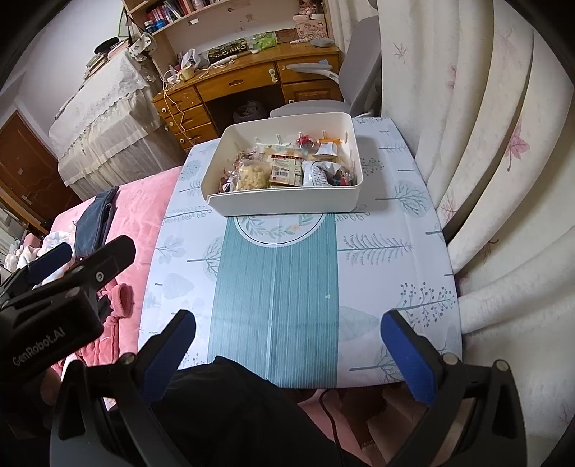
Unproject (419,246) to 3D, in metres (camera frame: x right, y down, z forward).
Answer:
(0.247, -0.002, 0.362)

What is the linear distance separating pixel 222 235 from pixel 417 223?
405 mm

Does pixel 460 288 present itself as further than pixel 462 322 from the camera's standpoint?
Yes

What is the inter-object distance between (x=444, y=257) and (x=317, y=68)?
1.050m

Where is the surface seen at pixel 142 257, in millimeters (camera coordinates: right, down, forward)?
(-515, 37, 653)

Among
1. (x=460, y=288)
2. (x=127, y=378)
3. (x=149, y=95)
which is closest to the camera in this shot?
(x=127, y=378)

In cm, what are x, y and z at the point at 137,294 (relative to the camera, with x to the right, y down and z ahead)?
(-50.0, 15.7, 58.9)

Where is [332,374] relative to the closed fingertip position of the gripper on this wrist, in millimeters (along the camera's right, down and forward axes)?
(69, 165, 173)

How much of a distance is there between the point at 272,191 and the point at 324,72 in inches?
37.06

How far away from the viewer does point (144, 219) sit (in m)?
0.737

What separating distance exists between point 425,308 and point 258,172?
0.396 metres

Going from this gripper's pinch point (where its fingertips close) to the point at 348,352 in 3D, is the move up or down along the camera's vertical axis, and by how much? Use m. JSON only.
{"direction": "down", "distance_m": 0.131}

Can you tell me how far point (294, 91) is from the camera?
1.026 meters

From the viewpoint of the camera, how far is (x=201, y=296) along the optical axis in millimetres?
402

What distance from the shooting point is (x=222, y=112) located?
4.341 feet

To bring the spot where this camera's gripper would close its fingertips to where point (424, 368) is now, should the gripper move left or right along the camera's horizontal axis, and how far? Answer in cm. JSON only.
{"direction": "right", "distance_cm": 5.4}

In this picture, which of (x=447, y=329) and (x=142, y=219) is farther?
(x=142, y=219)

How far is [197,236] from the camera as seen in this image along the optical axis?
46.9 centimetres

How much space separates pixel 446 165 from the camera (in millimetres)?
300

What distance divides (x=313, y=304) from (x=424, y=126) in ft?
1.454

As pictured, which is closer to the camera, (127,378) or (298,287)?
(127,378)

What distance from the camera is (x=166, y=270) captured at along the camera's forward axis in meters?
0.447

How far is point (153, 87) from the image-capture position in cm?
100.9

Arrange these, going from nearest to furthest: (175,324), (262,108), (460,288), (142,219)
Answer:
(175,324), (460,288), (142,219), (262,108)

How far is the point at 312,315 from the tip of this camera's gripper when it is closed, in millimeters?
237

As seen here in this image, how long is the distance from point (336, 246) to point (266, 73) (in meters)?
1.103

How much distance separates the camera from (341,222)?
41.4cm
